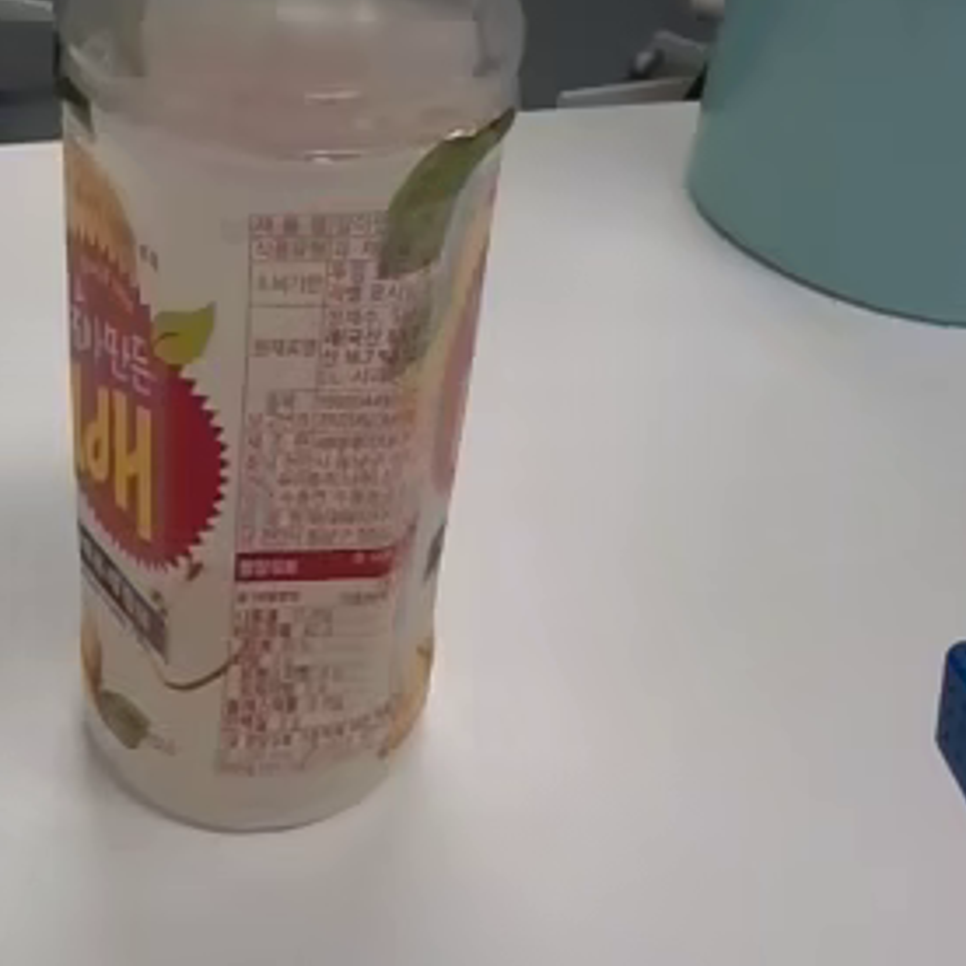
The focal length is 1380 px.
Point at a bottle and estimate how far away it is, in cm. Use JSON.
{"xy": [288, 197], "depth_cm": 18.2}
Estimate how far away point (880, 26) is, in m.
0.390
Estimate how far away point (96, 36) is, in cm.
18.3
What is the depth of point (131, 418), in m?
0.210
